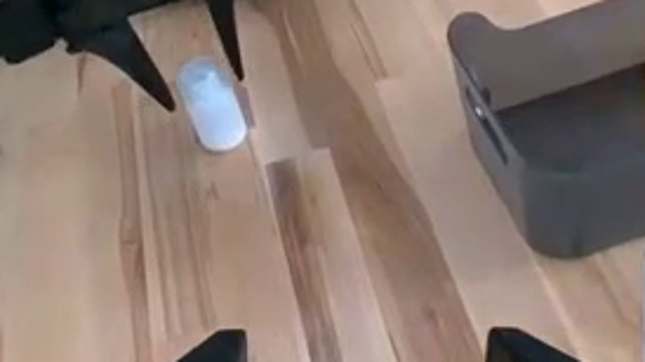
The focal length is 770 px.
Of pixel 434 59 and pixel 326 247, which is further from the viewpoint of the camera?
pixel 434 59

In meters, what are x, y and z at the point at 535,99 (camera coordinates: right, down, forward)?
(0.138, -0.052, 0.501)

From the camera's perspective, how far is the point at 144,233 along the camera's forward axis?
1.629 feet

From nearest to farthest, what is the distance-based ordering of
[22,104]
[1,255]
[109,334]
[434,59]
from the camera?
1. [109,334]
2. [1,255]
3. [434,59]
4. [22,104]

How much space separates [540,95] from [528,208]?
12.8cm

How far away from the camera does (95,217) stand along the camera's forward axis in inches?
20.28

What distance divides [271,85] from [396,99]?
0.319ft

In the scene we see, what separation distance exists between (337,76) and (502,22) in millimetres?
126

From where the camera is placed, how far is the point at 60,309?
0.47 m

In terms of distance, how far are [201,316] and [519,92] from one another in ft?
0.81

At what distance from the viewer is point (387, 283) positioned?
17.13 inches

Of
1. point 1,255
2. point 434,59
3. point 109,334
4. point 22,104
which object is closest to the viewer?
point 109,334

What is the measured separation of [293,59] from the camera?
1.913ft

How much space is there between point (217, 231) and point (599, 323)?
0.765 ft

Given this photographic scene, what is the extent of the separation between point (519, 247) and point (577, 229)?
4.4 cm

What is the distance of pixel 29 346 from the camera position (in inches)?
17.86

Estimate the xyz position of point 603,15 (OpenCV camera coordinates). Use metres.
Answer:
(0.171, -0.100, 0.473)

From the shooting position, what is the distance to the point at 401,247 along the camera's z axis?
0.45m

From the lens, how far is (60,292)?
47.7cm

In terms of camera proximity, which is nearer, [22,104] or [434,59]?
[434,59]

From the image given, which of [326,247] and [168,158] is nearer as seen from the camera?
[326,247]

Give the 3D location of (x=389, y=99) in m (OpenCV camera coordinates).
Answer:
(0.046, -0.055, 0.533)

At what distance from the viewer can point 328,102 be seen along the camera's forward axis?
544mm
